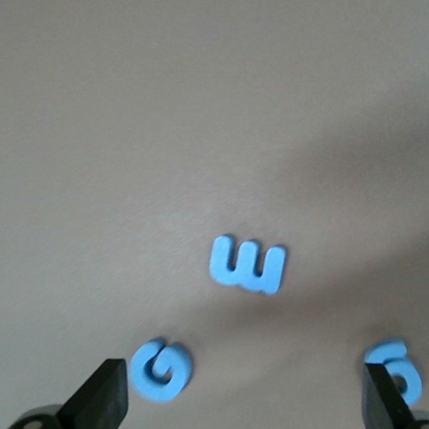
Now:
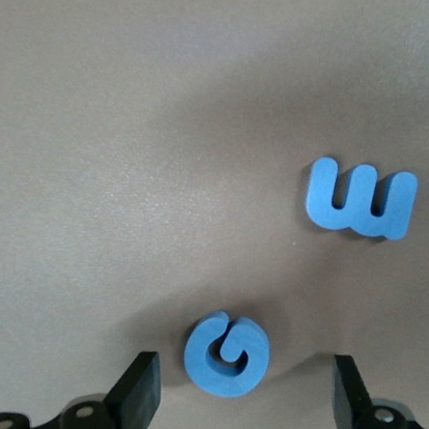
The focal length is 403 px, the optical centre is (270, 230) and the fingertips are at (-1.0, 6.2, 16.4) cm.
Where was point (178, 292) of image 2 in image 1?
[130, 323]
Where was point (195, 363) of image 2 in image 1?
[136, 375]
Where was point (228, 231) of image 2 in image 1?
[163, 283]
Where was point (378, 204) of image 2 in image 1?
[259, 268]
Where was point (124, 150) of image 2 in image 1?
[97, 227]
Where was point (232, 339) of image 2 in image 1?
[161, 359]
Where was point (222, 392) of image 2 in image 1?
[154, 397]
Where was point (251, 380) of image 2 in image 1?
[175, 389]
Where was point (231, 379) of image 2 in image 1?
[160, 388]
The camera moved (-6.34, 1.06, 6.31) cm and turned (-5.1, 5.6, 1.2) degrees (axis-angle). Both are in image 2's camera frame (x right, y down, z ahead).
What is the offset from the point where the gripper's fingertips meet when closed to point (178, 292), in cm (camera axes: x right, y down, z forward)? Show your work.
Match in image 1: (130, 323)
Lens distortion: small
Corrected for the turn = (130, 323) rotated by (5.1, -5.6, -1.2) degrees = (89, 292)
Parallax in x = 89 - 178 = -89 px
Pixels from centre = 89 - 270 = -181 px
Depth = (focal length * move right - pixels from centre * move ahead) / parallax = (403 * (-6.34) - (-181) * 6.31) / (-89) = (-2555.02 - (-1142.11)) / (-89) = -1412.91 / (-89) = 15.9 cm
Right of the camera = (x - centre x) * depth / focal length = (178 - 270) * 15.9 / 403 = -3.6 cm
Down from the camera = (y - centre y) * depth / focal length = (292 - 230) * 15.9 / 403 = 2.4 cm
Offset = (right, down, depth) - fingertips = (-3.6, 2.4, 15.9) - (-1.0, 6.2, 16.4) = (-2.6, -3.8, -0.5) cm
If I closed now, would that point be between the fingertips? no
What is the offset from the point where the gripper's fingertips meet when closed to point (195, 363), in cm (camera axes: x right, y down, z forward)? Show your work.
Match in image 1: (136, 375)
Lens distortion: small
Corrected for the turn = (136, 375) rotated by (5.1, -5.6, -1.2) degrees = (98, 343)
Parallax in x = 98 - 195 = -97 px
Pixels from centre = 98 - 270 = -172 px
Depth = (focal length * move right - pixels from centre * move ahead) / parallax = (403 * (-6.34) - (-172) * 6.31) / (-97) = (-2555.02 - (-1085.32)) / (-97) = -1469.7 / (-97) = 15.2 cm
Right of the camera = (x - centre x) * depth / focal length = (195 - 270) * 15.2 / 403 = -2.8 cm
Down from the camera = (y - centre y) * depth / focal length = (363 - 230) * 15.2 / 403 = 5.0 cm
Offset = (right, down, depth) - fingertips = (-2.8, 5.0, 15.2) - (-1.0, 6.2, 16.4) = (-1.8, -1.2, -1.2) cm
If I closed now, would that point be between the fingertips? maybe
